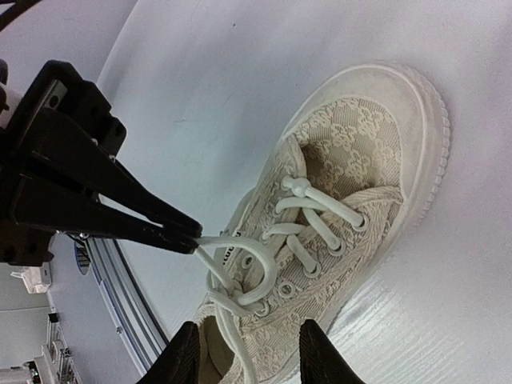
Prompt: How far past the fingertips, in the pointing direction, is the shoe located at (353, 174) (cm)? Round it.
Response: 7 centimetres.

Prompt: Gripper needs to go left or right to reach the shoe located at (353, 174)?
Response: Should be right.

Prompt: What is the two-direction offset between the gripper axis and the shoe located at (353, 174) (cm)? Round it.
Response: It's 5 centimetres right and 3 centimetres up in the gripper's frame.

